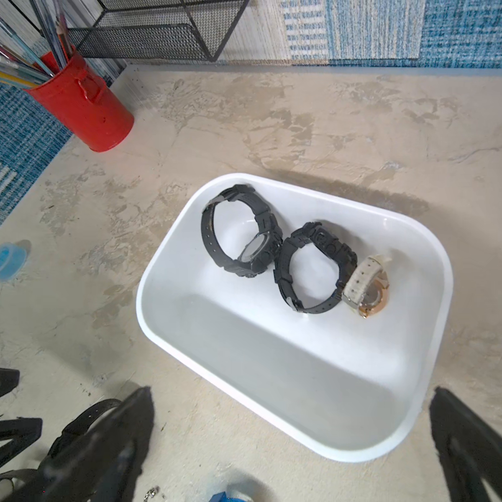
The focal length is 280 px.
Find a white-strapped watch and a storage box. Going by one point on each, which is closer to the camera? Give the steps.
White-strapped watch: pixel (366, 282), depth ≈ 21.5 cm
Storage box: pixel (445, 282), depth ≈ 19.1 cm
Depths: 19.1 < 21.5
Answer: storage box
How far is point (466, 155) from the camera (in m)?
0.305
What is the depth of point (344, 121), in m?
0.374
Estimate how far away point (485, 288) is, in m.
0.246
